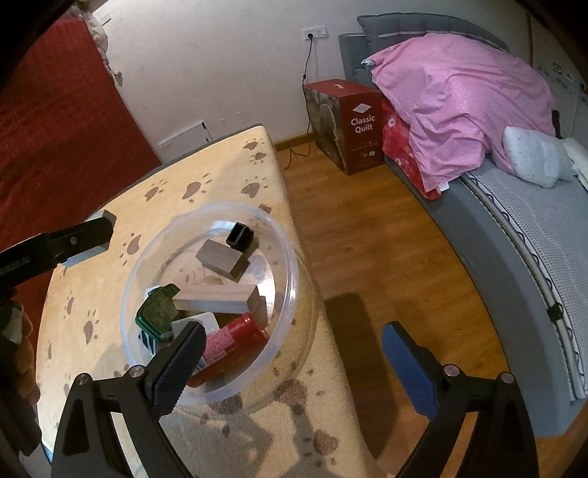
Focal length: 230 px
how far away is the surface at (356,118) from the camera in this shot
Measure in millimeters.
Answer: The surface at (356,118) sits about 1041 millimeters away.
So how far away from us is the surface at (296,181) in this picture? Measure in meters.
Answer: Roughly 1.412 meters from the viewpoint.
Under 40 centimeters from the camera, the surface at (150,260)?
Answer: yes
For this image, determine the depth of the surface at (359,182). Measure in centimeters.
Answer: Around 128.2 centimeters.
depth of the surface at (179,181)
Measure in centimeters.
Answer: 38.8 centimeters from the camera.
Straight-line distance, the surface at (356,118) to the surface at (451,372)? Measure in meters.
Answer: Estimated: 1.303 meters.
